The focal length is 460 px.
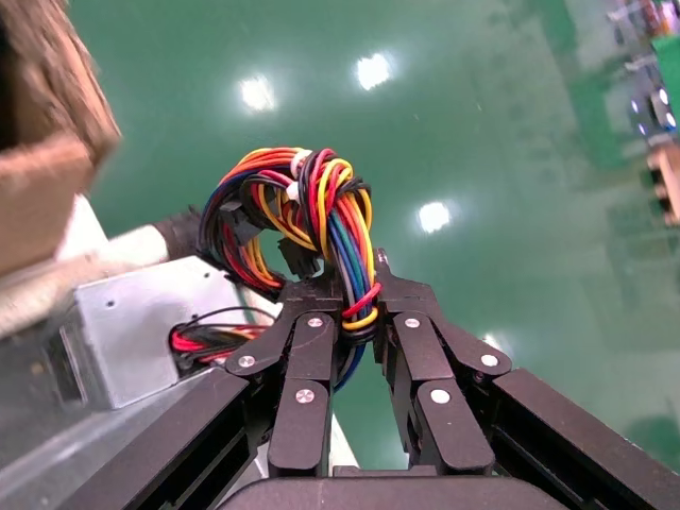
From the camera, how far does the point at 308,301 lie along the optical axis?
0.129 metres

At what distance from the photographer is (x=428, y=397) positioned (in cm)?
8.9

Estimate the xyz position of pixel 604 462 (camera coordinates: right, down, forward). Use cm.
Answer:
(4.2, 3.3, 7.5)

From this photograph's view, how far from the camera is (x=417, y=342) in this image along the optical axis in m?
0.108

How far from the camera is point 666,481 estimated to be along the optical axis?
0.072 metres

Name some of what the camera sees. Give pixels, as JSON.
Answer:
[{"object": "metal box", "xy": [141, 328]}]

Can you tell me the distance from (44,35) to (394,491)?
0.277 m

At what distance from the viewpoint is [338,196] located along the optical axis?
5.28 inches

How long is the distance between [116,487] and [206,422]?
18 mm

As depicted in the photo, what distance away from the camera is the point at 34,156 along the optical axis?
19.7 centimetres

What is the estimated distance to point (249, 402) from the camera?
0.096 meters

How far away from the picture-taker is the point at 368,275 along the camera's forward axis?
0.437 ft

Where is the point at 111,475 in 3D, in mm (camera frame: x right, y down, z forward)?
(-36, 35, 71)
